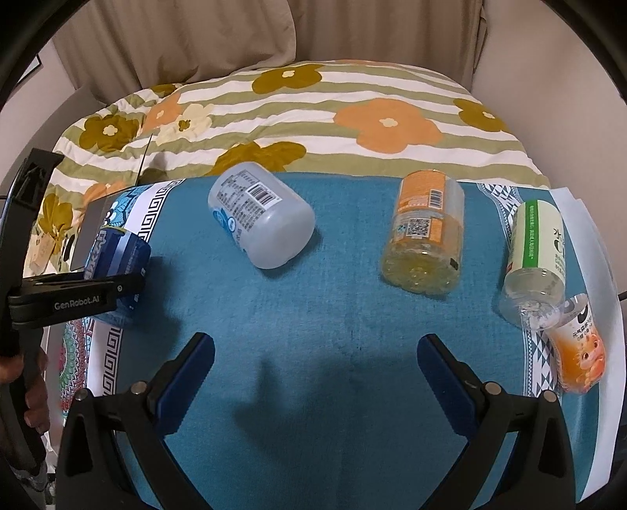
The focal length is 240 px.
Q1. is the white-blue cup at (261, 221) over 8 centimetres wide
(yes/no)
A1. no

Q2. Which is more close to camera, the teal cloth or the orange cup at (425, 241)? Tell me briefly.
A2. The orange cup, it seems.

